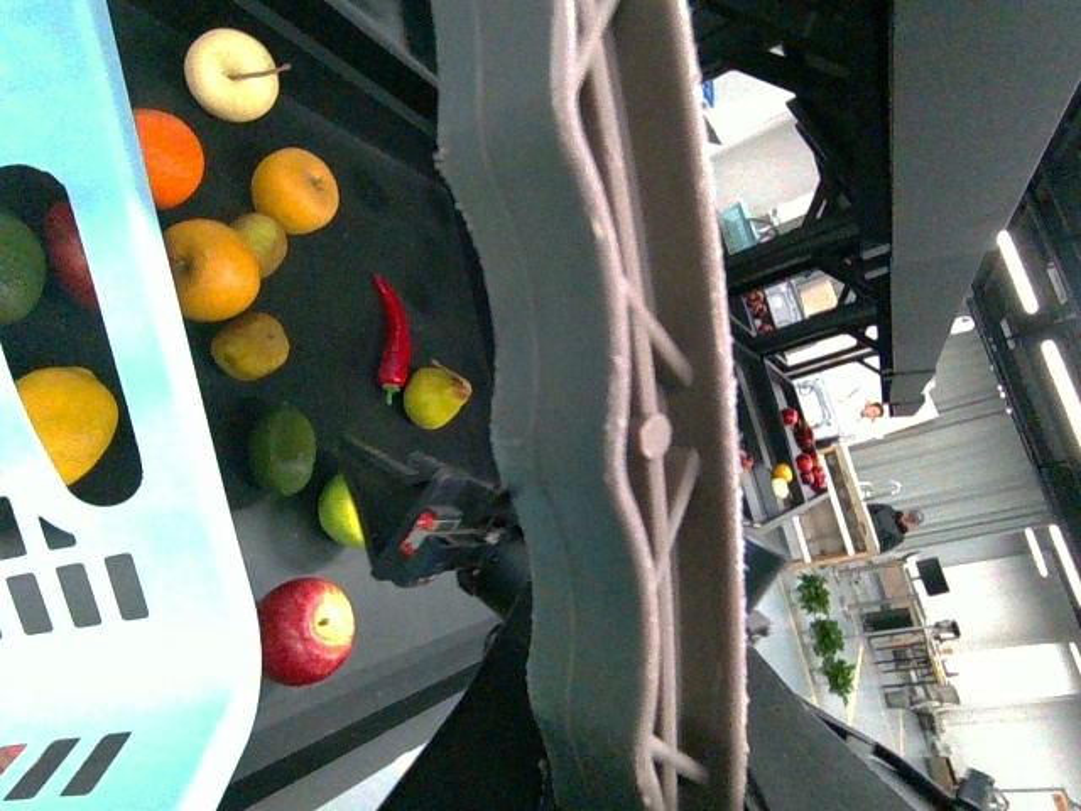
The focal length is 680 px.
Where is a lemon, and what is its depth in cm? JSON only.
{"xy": [73, 413], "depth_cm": 40.3}
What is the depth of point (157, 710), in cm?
21.3
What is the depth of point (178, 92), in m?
0.618
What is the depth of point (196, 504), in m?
0.206
